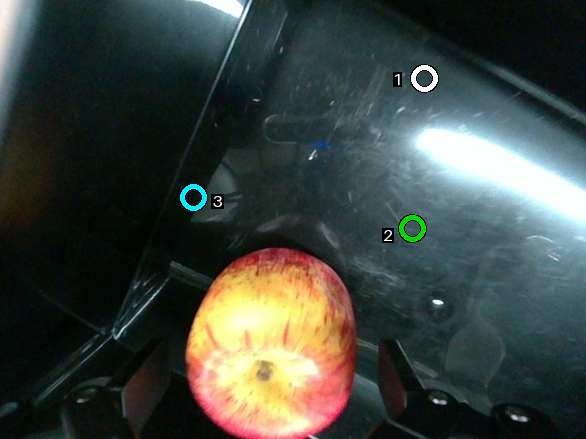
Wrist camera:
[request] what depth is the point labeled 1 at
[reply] 0.156 meters
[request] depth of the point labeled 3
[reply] 0.179 meters
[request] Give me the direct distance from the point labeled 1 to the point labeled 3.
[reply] 0.122 meters
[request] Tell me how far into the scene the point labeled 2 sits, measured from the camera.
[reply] 0.174 meters
